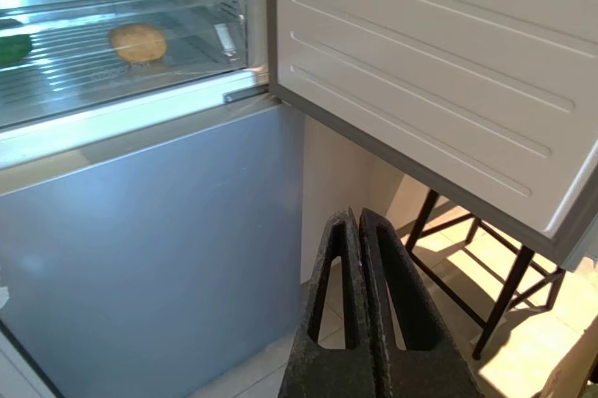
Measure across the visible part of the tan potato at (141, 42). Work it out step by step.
Actual size ≈ 8.0 cm
Edge pixels: (110, 42), (165, 42)
Size in pixels = 165 - 110 = 55 px
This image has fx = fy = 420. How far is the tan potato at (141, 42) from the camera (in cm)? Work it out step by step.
Depth = focal length * actual size / size in pixels = 420 * 8.0 / 55 = 61.1 cm
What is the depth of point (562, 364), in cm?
116.1
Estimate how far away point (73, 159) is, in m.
0.631
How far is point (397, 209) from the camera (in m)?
1.461
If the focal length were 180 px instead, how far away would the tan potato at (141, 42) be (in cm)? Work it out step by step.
Depth = focal length * actual size / size in pixels = 180 * 8.0 / 55 = 26.2 cm
